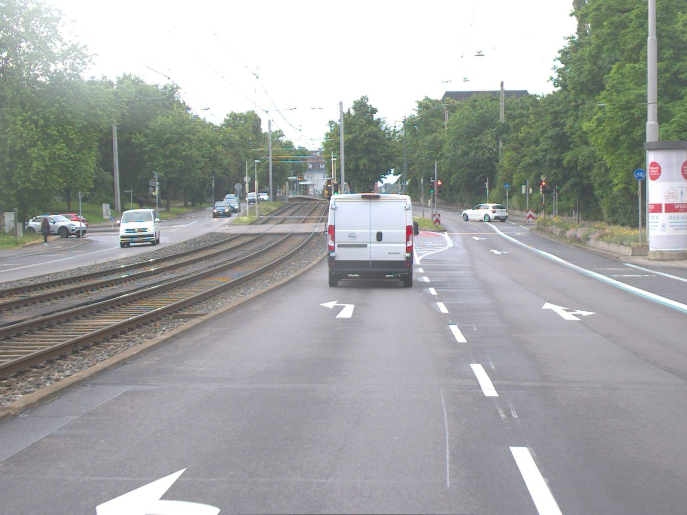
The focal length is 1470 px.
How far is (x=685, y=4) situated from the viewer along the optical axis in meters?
66.9

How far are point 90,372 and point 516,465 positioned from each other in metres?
6.11

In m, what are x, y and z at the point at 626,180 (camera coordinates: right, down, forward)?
(14.23, -3.82, 73.91)

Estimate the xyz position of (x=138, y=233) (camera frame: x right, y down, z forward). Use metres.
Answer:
(-10.92, -1.25, 78.16)

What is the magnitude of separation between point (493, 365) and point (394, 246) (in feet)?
57.9

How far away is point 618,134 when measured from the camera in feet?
224

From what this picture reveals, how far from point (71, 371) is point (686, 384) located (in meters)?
6.08

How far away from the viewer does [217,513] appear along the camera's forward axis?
7950mm

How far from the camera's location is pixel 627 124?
218 feet

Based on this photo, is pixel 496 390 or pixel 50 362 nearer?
pixel 496 390

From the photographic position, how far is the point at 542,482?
901 cm

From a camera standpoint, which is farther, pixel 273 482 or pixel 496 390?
pixel 496 390

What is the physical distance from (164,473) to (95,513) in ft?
4.43

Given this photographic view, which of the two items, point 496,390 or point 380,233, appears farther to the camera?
point 380,233

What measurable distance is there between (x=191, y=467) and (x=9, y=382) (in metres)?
5.38

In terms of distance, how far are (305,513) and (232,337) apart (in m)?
12.0

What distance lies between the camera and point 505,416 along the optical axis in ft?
40.1

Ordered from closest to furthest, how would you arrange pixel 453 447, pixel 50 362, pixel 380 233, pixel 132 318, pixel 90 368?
1. pixel 453 447
2. pixel 90 368
3. pixel 50 362
4. pixel 132 318
5. pixel 380 233

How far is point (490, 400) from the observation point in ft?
43.3

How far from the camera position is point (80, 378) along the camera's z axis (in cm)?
1405

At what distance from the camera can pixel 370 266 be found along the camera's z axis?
111 ft

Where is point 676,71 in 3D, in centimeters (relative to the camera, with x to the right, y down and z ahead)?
(1493, -831, 6590)

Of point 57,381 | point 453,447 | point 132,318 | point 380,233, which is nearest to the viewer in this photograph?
point 453,447
